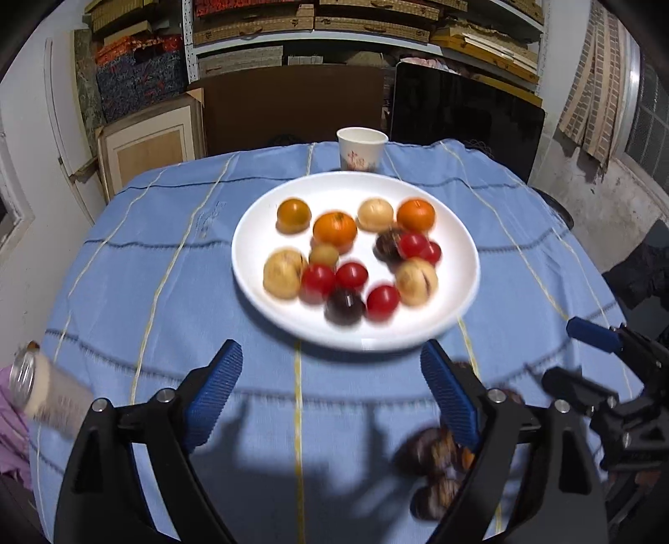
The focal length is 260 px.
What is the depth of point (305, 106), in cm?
97.4
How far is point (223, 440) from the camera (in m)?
0.154
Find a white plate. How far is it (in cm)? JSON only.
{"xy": [328, 191], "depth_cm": 33.4}
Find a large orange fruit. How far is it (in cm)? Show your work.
Position in the image: (335, 227)
Endpoints: (315, 221), (355, 238)
Apparent size = sqrt((355 - 315)^2 + (238 - 221)^2) = 43 px
Physical size ≈ 4.3 cm
Distance from the camera = focal length * physical size / apparent size = 260 * 4.3 / 43 = 26.0 cm
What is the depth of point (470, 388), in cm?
7.4
